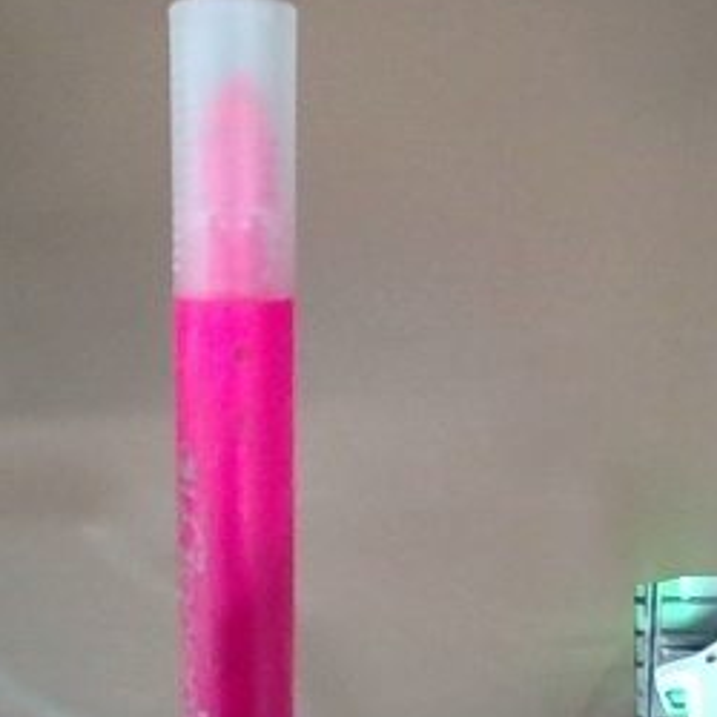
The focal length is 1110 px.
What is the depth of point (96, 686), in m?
0.882
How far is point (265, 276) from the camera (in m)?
0.134
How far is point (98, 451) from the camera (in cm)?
64.1
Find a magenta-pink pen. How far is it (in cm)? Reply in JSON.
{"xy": [233, 41], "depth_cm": 12.9}
